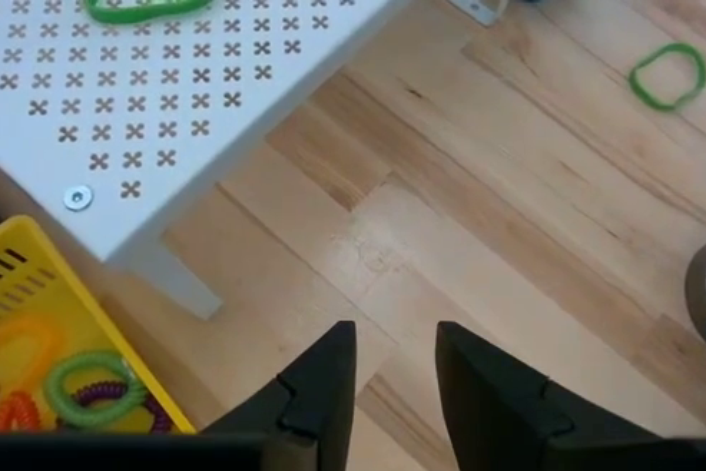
If the photo were flipped vertically, which side would the orange coil near (16, 415) be on, right or left? Answer in JSON. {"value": "left"}
Moving the purple coil near (105, 391) the greatest distance sideways to touch a side border, which border, left or right, would it touch? Answer in JSON. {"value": "right"}
To put the orange coil near (16, 415) at the image centre by turning the camera, should the camera turn right or left? Answer in JSON. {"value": "left"}
Which side edge of the image is the purple coil near (105, 391) not close to, left or right? Answer in JSON. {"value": "right"}
